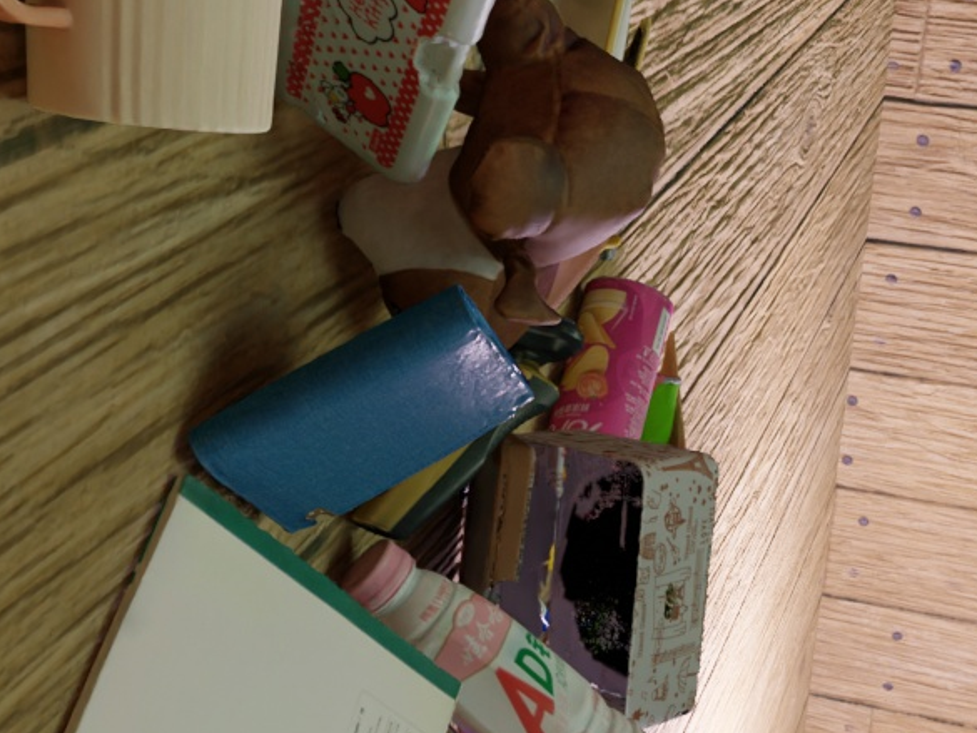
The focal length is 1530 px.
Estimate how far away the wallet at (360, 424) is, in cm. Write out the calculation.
Opposite edges: (225, 488), (495, 333)
Physical size across the line of sight ≈ 13.6 cm
Size in pixels = √((495 - 225)² + (488 - 333)²) = 311 px
Distance = focal length × physical size / size in pixels = 1530 × 13.6 / 311 = 66.9 cm
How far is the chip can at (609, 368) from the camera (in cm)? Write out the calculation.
Opposite edges: (635, 280), (596, 434)
Physical size across the line of sight ≈ 11.5 cm
Size in pixels = √((635 - 596)² + (434 - 280)²) = 159 px
Distance = focal length × physical size / size in pixels = 1530 × 11.5 / 159 = 110.7 cm
